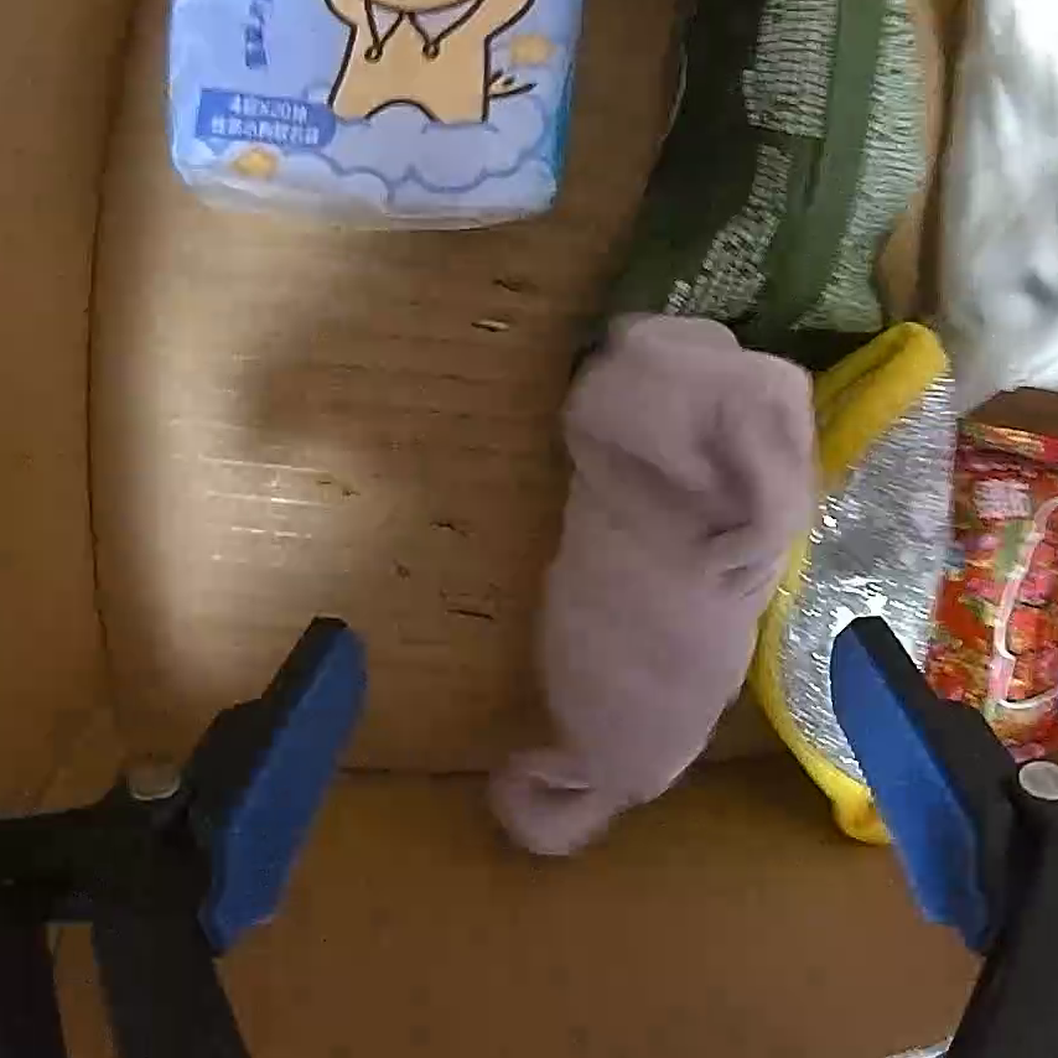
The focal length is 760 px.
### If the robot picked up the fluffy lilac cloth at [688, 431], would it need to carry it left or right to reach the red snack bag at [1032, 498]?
right

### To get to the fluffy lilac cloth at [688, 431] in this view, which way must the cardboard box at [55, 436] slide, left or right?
right

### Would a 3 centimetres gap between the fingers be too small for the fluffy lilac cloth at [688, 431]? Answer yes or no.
yes

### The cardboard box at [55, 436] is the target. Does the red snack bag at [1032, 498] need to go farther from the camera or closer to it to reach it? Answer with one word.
closer

